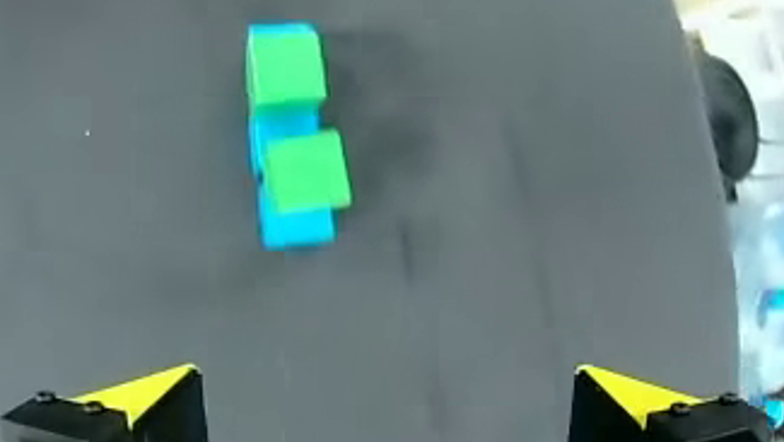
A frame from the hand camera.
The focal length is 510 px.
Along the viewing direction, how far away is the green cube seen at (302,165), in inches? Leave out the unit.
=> 7.9
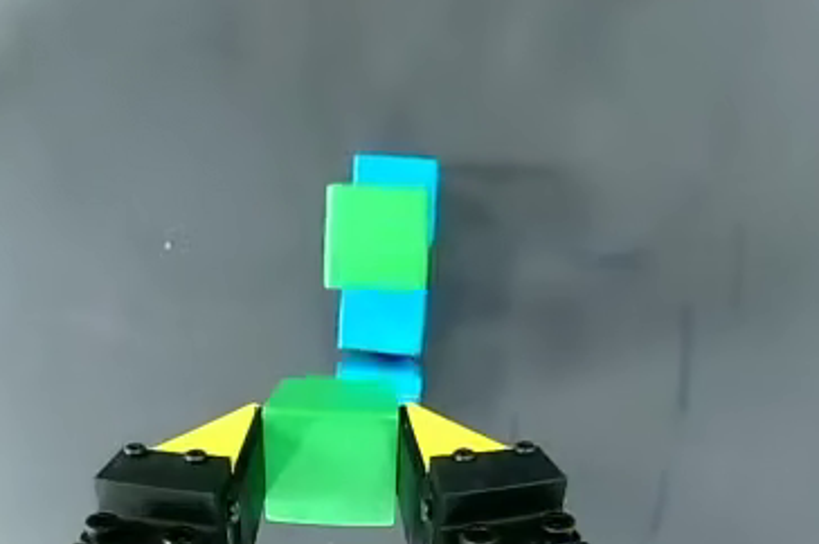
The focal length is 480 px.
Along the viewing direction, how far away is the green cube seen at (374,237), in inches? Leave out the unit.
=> 5.4
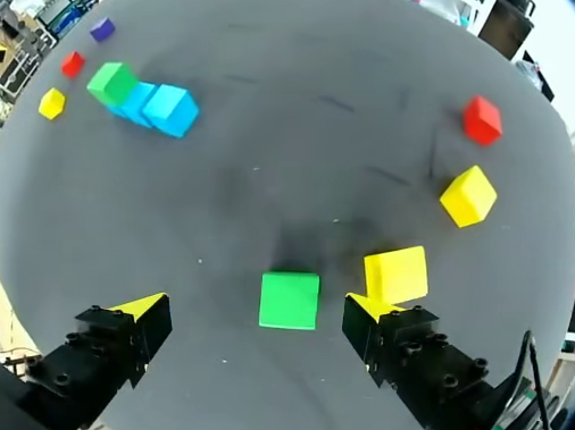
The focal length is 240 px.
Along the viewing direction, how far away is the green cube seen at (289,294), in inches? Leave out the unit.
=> 4.7
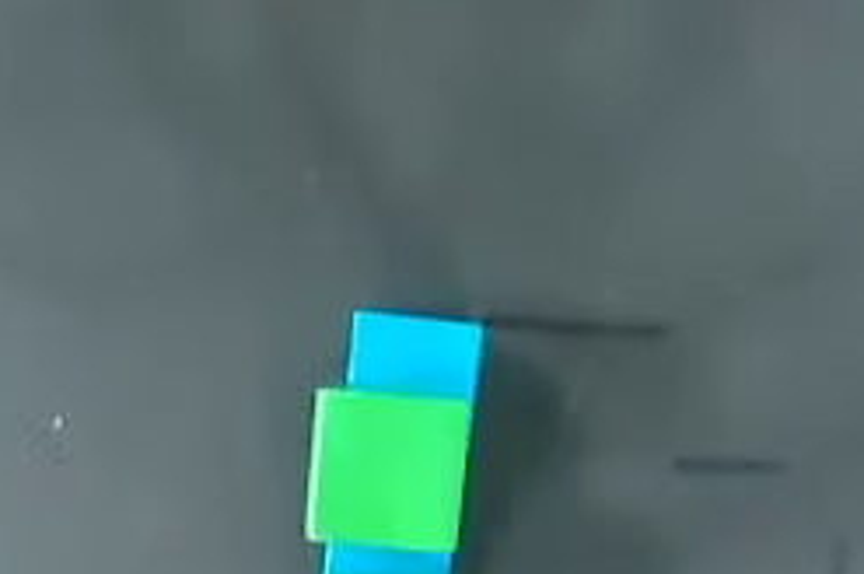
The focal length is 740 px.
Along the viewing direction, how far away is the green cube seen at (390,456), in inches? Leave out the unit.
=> 5.6
